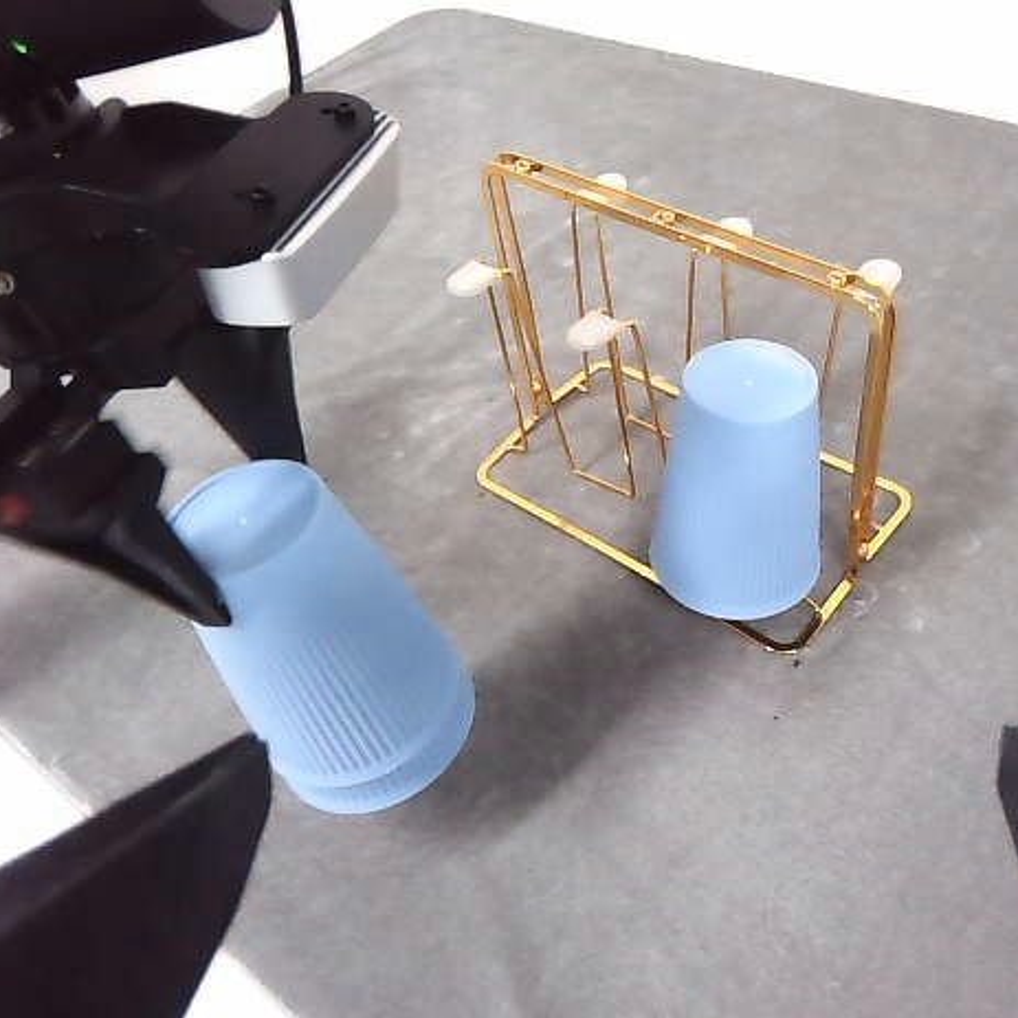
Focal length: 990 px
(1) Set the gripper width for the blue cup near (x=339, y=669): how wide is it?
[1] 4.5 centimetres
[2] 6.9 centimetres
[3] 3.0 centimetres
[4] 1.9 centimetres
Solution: 2
